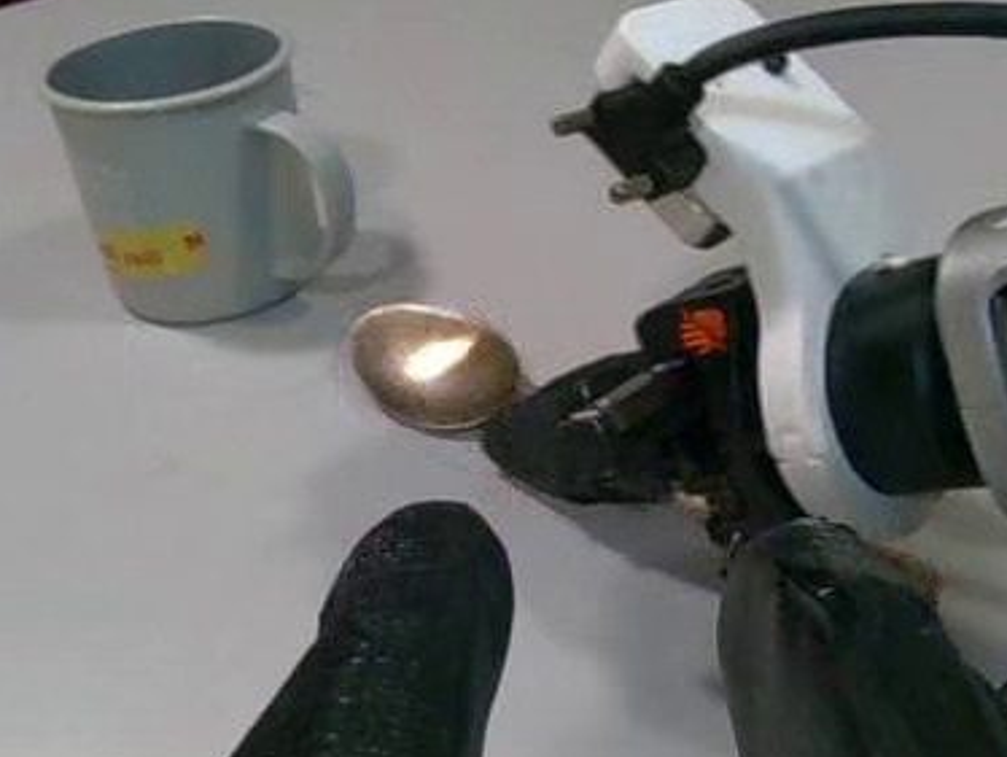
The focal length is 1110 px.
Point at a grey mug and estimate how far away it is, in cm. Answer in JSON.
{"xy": [192, 168], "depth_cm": 34.5}
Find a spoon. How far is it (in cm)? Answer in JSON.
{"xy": [434, 367], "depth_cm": 34.0}
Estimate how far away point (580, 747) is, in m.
0.237
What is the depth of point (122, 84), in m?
0.386
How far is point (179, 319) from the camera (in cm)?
38.1
